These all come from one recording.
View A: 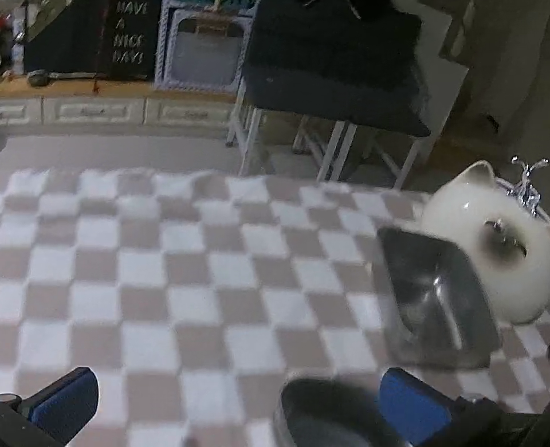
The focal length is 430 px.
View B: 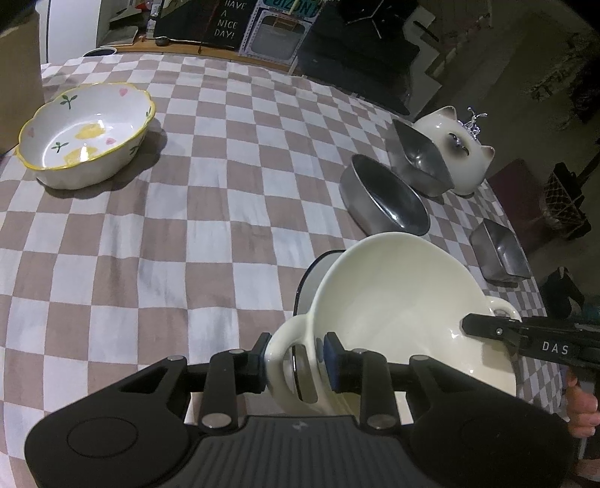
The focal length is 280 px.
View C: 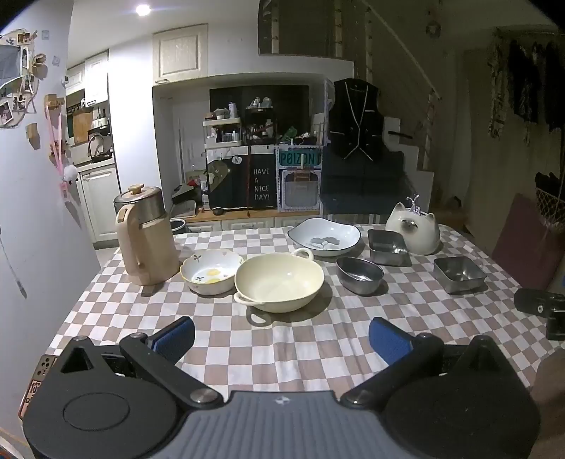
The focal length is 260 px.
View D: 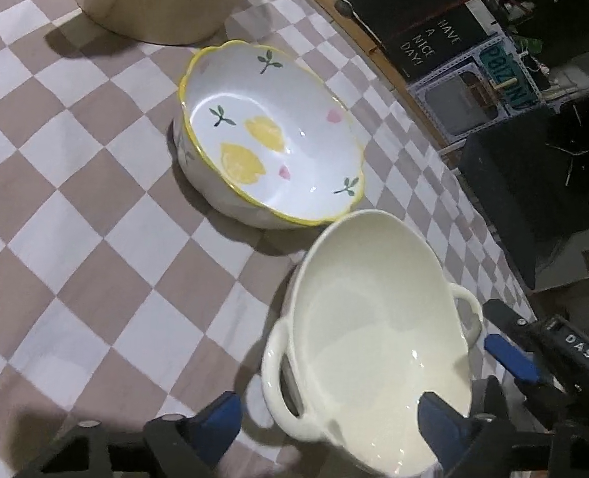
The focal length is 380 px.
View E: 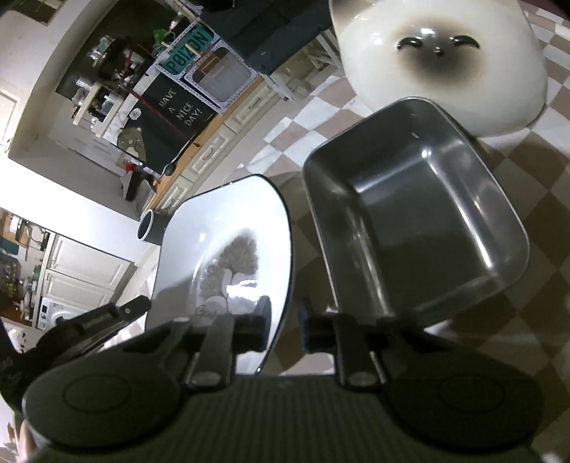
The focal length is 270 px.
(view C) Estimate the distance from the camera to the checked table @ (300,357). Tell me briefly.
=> The camera is 41.0cm from the checked table @ (300,357).
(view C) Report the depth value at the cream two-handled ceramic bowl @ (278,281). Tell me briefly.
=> I'd say 59.0cm.
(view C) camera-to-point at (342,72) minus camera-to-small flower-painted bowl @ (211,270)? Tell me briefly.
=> About 107.0cm further away.
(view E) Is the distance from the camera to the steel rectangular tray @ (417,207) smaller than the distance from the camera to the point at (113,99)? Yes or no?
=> yes
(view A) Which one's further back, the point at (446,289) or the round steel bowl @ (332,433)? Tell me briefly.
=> The point at (446,289) is more distant.
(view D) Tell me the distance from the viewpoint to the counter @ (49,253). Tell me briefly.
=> I'd estimate 16.6cm.
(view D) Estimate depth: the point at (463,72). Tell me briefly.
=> Roughly 161.7cm from the viewpoint.
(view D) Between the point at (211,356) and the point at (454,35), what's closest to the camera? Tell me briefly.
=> The point at (211,356) is nearer.
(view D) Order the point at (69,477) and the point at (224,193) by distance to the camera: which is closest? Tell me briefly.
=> The point at (69,477) sits closer.
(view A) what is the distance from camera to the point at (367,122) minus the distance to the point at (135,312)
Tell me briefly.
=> 141.2cm farther.
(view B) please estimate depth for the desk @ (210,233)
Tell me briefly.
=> I'd estimate 22.8cm.
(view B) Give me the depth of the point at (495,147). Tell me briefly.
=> The camera is 195.9cm from the point at (495,147).
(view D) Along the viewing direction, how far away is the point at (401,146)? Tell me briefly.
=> Around 43.1cm.
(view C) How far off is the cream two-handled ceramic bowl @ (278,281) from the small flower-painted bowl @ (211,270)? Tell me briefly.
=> About 16.9cm.
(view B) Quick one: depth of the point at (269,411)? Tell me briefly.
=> 18.1cm.
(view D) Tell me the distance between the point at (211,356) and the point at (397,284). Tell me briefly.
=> It comes to 15.7cm.
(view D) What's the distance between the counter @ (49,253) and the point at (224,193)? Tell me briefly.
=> Best guess: 10.0cm.
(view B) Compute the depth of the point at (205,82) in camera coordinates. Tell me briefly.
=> Depth: 32.5cm.
